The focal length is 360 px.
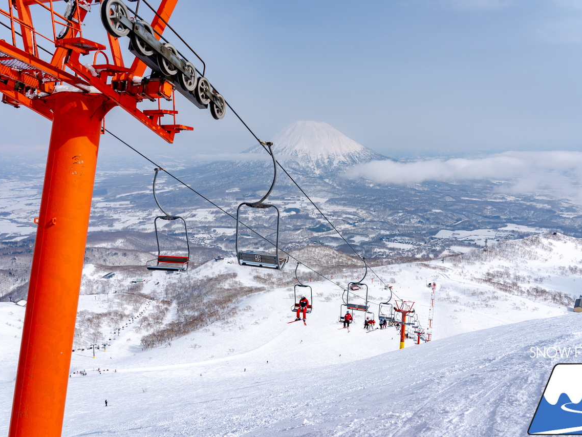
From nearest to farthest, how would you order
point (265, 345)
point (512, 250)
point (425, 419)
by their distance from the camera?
1. point (425, 419)
2. point (265, 345)
3. point (512, 250)

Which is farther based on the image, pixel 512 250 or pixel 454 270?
pixel 512 250

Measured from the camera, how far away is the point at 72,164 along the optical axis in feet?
11.6

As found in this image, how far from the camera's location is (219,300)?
39850mm

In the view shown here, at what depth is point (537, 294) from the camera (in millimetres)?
41215

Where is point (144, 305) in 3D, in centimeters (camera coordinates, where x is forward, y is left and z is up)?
(4251, 1736, -1030)

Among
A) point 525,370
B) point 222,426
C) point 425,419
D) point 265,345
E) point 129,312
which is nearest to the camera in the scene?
point 425,419

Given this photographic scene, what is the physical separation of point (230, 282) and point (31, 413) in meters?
44.3

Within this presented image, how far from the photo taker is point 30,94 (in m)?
3.72

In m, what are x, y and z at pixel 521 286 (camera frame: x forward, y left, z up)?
(47.02, -30.87, -9.04)

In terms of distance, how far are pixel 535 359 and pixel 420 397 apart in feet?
7.24

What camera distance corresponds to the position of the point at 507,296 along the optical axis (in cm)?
3573

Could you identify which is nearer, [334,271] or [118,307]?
[118,307]

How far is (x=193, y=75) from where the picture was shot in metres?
3.79

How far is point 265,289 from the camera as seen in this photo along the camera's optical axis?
42.6 metres

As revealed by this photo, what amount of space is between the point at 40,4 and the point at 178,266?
4129mm

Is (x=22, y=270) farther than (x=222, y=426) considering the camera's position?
Yes

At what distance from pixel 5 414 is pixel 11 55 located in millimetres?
12007

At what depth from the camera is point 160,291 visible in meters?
51.7

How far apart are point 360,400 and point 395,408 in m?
1.38

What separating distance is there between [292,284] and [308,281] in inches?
104

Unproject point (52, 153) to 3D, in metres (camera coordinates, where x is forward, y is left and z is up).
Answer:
(3.52, 2.32, 0.63)

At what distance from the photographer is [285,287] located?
4042cm
